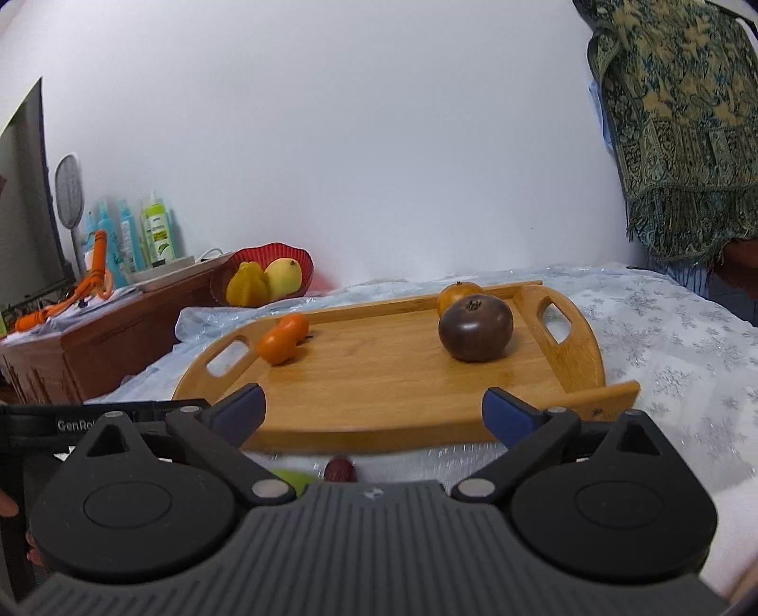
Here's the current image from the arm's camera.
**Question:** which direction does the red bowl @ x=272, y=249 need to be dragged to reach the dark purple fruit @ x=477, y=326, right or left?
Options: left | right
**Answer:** right

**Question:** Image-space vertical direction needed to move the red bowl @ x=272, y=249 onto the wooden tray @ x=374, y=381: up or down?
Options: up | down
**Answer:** down

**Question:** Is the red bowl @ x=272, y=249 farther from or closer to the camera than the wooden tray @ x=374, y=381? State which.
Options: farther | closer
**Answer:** farther

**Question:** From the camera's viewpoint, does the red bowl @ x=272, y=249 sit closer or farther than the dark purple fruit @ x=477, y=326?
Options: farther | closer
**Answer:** farther

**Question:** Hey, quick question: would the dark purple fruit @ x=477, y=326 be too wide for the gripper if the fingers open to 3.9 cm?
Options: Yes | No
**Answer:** Yes

